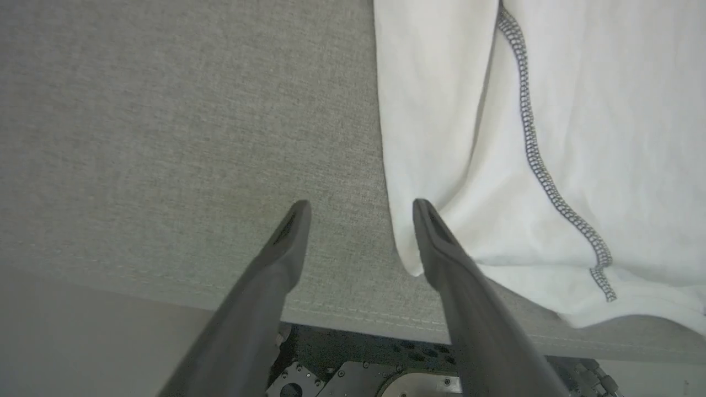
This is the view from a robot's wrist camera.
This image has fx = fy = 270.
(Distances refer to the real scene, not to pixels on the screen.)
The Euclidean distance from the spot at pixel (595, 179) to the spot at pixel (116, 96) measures 26.1cm.
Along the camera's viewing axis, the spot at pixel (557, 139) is 15.1cm out.
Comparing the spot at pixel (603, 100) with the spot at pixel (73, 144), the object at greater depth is the spot at pixel (603, 100).
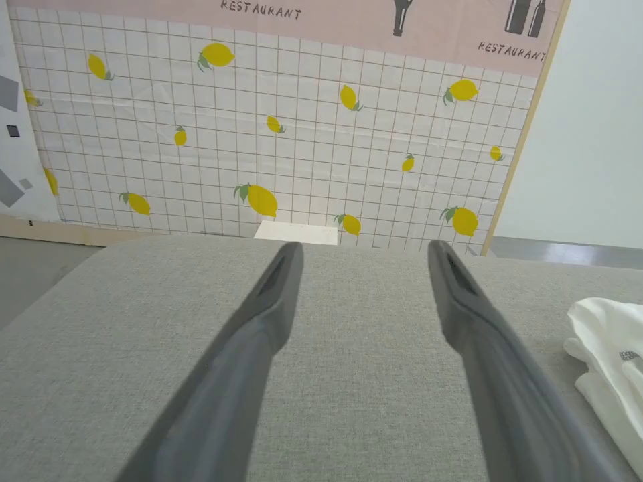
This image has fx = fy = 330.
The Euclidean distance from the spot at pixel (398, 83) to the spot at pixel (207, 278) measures 66.9cm.
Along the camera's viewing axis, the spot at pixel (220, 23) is 74.0cm out.
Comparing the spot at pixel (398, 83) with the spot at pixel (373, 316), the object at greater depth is the spot at pixel (398, 83).
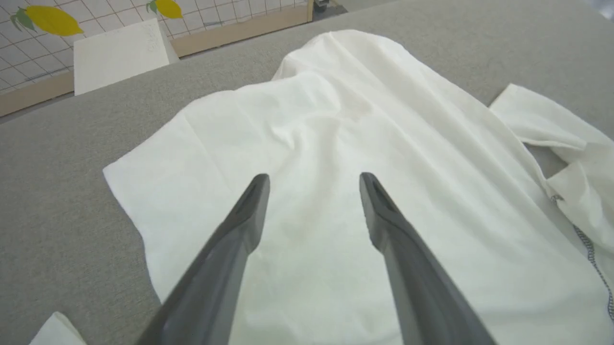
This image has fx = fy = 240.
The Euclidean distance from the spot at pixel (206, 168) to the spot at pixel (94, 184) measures 10.3cm.
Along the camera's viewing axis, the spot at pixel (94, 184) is 20.7cm out.
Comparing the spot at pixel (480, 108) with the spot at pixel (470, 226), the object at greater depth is the spot at pixel (480, 108).
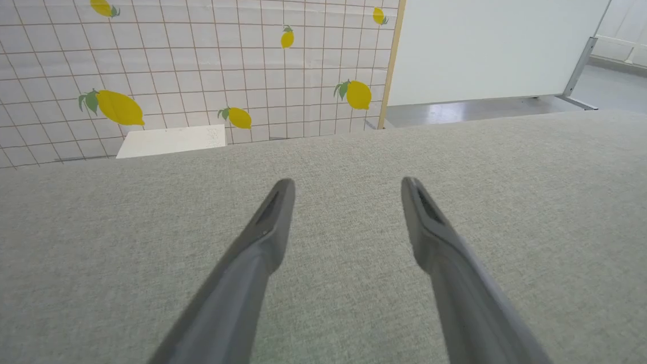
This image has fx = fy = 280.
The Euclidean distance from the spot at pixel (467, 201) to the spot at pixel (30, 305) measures 26.2cm.
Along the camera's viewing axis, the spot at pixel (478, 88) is 117.4cm out.
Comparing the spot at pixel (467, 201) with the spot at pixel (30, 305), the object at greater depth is the spot at pixel (467, 201).
